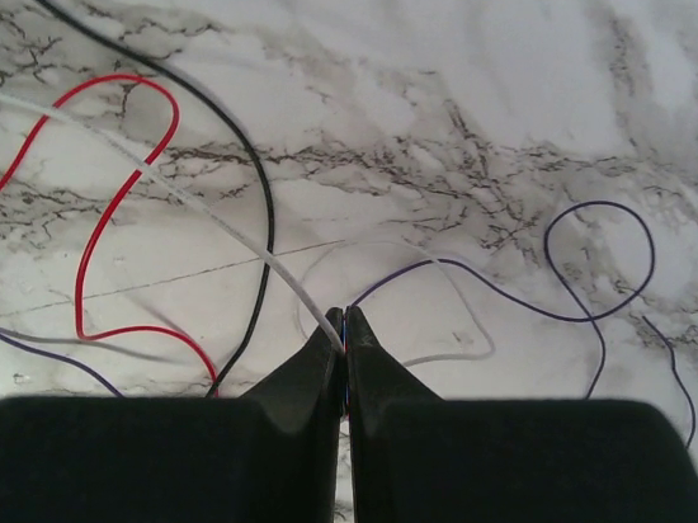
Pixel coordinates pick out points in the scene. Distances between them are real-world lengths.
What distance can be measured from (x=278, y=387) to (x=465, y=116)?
0.612ft

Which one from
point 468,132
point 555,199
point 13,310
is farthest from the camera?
point 555,199

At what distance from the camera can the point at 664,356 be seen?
11.92 inches

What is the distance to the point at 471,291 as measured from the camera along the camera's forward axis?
9.91 inches

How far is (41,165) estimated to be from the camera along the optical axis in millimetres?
185

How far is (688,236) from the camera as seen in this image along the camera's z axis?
0.293 meters

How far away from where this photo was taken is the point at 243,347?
21.9 cm

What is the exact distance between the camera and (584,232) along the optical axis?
0.268 meters

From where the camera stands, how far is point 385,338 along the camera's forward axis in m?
0.241

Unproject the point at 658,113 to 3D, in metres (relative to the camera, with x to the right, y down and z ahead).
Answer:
(0.171, -0.082, 0.270)

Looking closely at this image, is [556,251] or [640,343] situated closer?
[556,251]

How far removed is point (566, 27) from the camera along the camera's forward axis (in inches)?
9.60

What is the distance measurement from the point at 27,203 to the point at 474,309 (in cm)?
20.1

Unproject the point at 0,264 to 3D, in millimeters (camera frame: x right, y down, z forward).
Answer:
(-131, 1, 186)

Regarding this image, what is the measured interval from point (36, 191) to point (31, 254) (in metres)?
0.024

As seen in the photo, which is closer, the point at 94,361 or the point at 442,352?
the point at 94,361

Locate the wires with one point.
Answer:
(269,205)

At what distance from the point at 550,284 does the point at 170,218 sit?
7.63 inches
